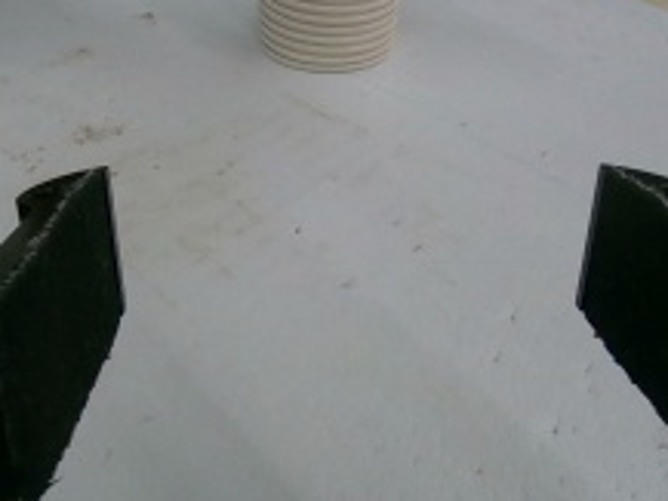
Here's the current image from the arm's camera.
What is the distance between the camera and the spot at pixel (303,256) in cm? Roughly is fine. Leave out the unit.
24

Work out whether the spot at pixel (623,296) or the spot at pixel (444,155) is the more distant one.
spot at pixel (444,155)

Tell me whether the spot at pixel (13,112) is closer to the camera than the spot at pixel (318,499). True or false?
False

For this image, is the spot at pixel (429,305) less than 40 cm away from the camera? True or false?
True

